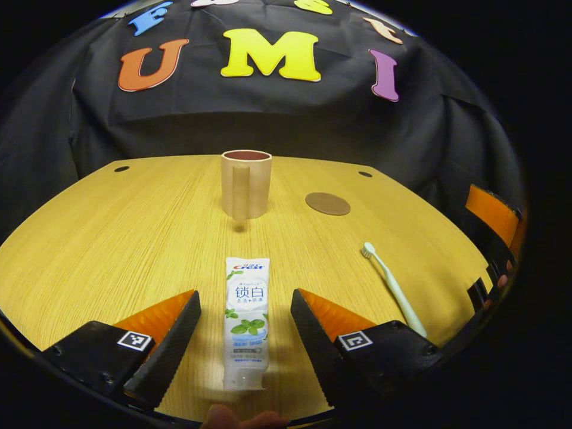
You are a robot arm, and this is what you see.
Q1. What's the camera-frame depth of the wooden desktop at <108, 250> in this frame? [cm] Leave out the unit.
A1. 15

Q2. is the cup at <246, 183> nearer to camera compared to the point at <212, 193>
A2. yes

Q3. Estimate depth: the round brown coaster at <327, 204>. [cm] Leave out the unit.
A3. 34

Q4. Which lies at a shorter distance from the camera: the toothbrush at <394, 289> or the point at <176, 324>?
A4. point at <176, 324>

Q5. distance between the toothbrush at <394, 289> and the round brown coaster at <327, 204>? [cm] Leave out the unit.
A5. 21

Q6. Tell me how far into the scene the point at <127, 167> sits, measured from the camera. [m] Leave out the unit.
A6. 0.42

